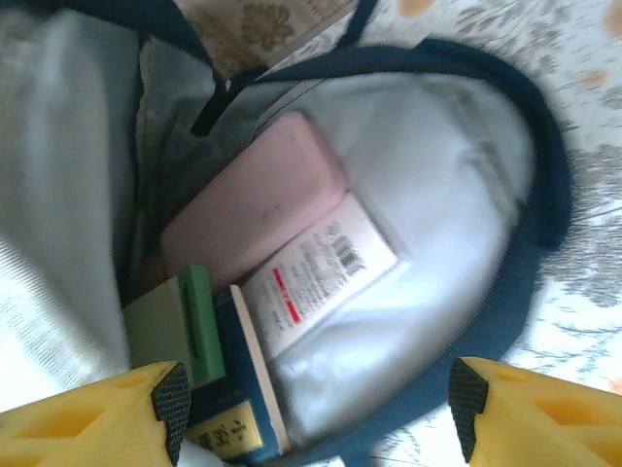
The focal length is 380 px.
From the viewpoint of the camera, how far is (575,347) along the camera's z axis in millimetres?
235

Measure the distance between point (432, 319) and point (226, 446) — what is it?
6.85 inches

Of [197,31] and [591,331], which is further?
[197,31]

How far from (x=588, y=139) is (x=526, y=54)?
0.087 m

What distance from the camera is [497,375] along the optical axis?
0.079 m

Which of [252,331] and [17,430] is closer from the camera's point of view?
[17,430]

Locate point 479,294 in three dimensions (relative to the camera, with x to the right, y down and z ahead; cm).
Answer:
(11.3, 4.2, 25.7)

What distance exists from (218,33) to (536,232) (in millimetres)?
414

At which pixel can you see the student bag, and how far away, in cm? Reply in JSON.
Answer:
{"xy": [546, 185], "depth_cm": 26.1}

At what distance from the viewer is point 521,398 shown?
0.225ft

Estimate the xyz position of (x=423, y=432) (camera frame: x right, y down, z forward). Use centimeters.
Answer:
(7.9, 14.4, 27.2)

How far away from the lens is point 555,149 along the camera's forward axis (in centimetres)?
26.2

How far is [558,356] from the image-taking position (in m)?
0.238

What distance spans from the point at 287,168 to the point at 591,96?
0.733 feet

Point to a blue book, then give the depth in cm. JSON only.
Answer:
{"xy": [231, 379], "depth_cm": 27.8}

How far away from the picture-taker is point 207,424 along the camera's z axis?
280mm

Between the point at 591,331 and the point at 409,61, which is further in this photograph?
the point at 409,61

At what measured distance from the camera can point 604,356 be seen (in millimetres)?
226

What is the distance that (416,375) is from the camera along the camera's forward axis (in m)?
0.261
